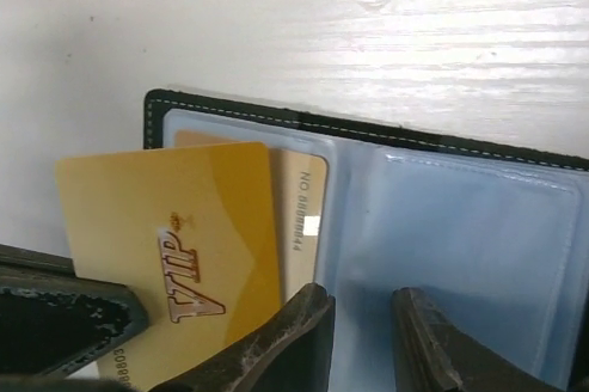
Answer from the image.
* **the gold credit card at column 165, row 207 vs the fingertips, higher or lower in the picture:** higher
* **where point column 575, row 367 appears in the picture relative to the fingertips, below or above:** below
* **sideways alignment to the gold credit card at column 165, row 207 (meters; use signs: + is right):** -0.055
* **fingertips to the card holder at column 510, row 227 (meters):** 0.046
